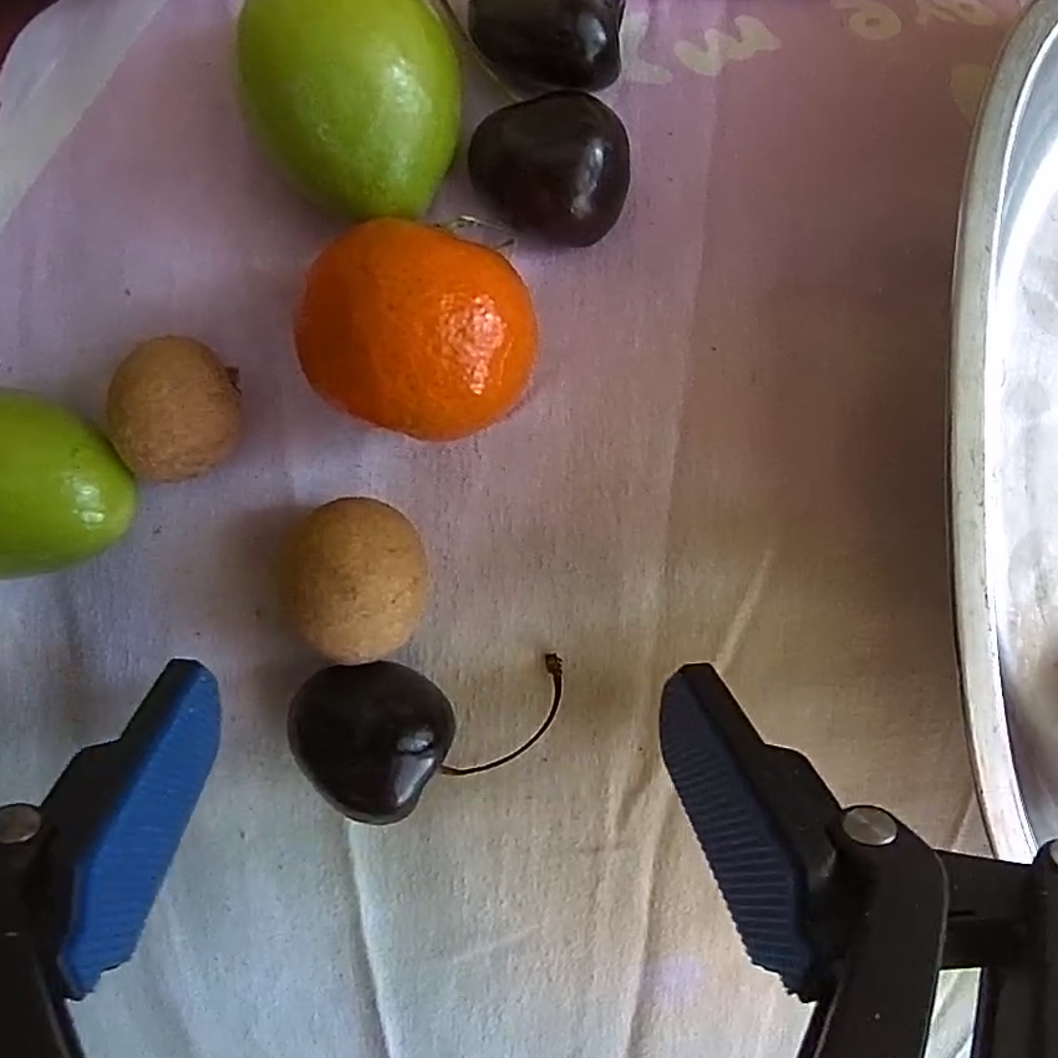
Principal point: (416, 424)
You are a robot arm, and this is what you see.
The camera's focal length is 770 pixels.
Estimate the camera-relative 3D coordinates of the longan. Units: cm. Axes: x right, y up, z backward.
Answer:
[-1.1, -1.7, -11.7]
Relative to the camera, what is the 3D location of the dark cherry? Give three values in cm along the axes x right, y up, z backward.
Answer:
[-1.0, -4.3, -11.6]
